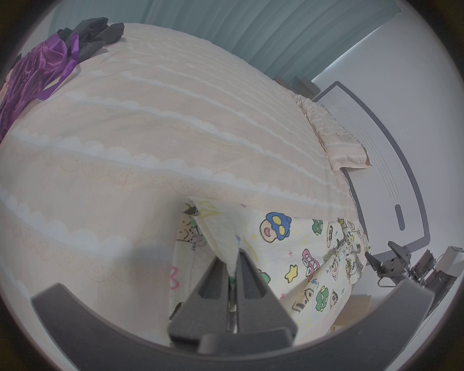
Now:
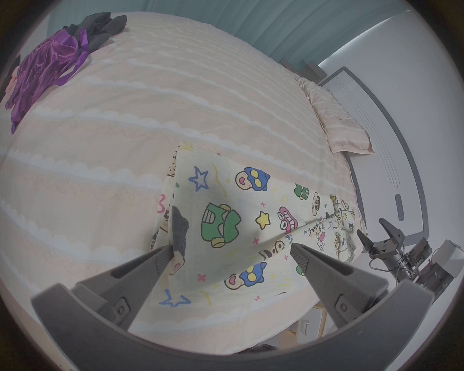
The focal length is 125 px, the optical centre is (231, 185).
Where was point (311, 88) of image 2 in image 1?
[308, 105]
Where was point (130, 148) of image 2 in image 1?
[123, 202]
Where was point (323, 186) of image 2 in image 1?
[332, 211]
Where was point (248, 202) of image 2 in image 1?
[275, 256]
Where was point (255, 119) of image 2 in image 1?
[267, 148]
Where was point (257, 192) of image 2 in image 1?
[282, 242]
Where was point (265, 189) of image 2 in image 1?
[288, 235]
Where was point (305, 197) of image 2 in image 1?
[320, 231]
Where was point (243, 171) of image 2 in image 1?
[266, 219]
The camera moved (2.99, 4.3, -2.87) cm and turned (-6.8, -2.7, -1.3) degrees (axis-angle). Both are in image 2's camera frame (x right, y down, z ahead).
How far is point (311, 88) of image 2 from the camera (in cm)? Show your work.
Match in image 1: (308, 105)
Lens distortion: too large to triangulate
Estimated depth ≈ 62.6 cm
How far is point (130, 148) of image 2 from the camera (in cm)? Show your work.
Match in image 1: (123, 202)
Lens distortion: too large to triangulate
Estimated depth ≈ 11.4 cm
